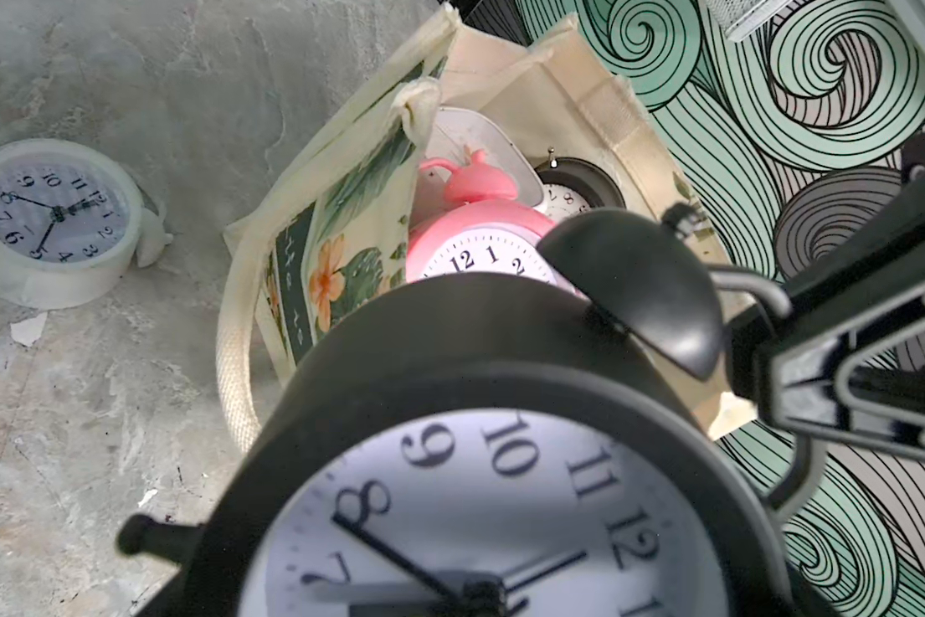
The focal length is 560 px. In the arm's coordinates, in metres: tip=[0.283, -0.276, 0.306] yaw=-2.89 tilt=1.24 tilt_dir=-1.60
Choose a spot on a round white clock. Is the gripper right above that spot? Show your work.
Round white clock: at (51, 222)
Spot straight below the gripper: (479, 567)
Error right in the picture ≈ -0.108 m
Error up in the picture ≈ 0.193 m
Picture right, in the arm's axes = (cos(yaw), sin(yaw)) = (cos(-2.89), sin(-2.89)) = (-0.969, -0.249)
Picture up, in the arm's axes = (-sin(yaw), cos(yaw)) = (0.249, -0.969)
Move = error right × picture right + error up × picture up = -0.108 × (-0.969, -0.249) + 0.193 × (0.249, -0.969) = (0.153, -0.160) m
Goal = tip + move = (0.283, -0.276) + (0.153, -0.160) = (0.436, -0.436) m
Length of the move = √(0.153² + (-0.160)²) = 0.221 m
Lined up (within 0.02 m)? 0.221 ≥ 0.02, so no
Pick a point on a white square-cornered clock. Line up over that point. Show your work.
White square-cornered clock: at (474, 131)
Spot straight below the gripper: (479, 567)
Error right in the picture ≈ 0.076 m
Error up in the picture ≈ 0.252 m
Picture right, in the arm's axes = (cos(yaw), sin(yaw)) = (cos(-2.89), sin(-2.89)) = (-0.969, -0.249)
Picture up, in the arm's axes = (-sin(yaw), cos(yaw)) = (0.249, -0.969)
Move = error right × picture right + error up × picture up = 0.076 × (-0.969, -0.249) + 0.252 × (0.249, -0.969) = (-0.011, -0.263) m
Goal = tip + move = (0.283, -0.276) + (-0.011, -0.263) = (0.272, -0.539) m
Length of the move = √((-0.011)² + (-0.263)²) = 0.263 m
Lined up before moving (within 0.02 m)? 0.263 ≥ 0.02, so no
